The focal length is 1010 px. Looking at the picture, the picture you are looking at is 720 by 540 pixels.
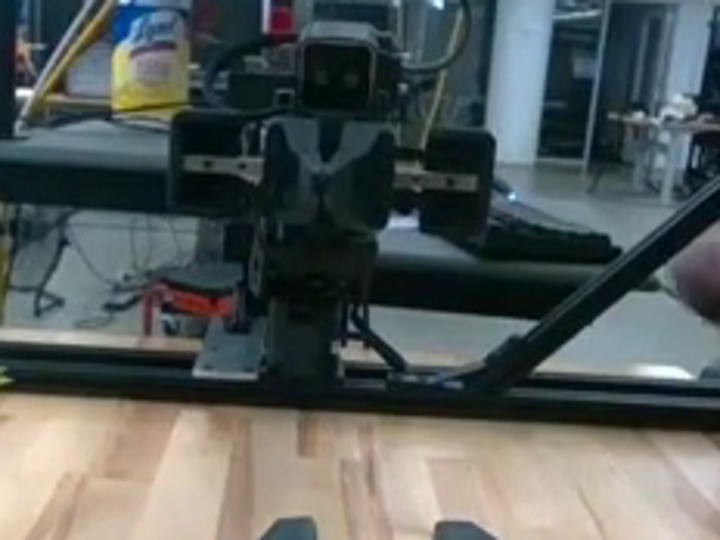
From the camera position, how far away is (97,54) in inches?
56.75

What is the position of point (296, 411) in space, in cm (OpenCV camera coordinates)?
(-4.9, 10.7, 74.7)

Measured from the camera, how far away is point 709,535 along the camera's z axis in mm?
599

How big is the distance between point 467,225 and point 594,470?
207 millimetres

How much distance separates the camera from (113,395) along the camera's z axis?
0.752 m

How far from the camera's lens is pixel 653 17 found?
12.840 ft

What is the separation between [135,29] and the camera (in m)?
1.424

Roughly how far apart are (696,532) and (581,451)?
12.4 cm

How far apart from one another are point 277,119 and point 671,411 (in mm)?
401

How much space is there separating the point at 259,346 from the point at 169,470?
0.672 feet

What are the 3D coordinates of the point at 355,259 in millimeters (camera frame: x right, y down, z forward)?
(-5, -6, 745)

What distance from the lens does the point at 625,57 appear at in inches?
155.42

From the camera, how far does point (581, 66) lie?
3962 mm

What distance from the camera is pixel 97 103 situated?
1444 mm

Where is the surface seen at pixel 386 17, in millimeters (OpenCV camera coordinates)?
(14, -148, 621)

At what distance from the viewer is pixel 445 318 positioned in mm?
1034

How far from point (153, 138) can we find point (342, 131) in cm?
74.8
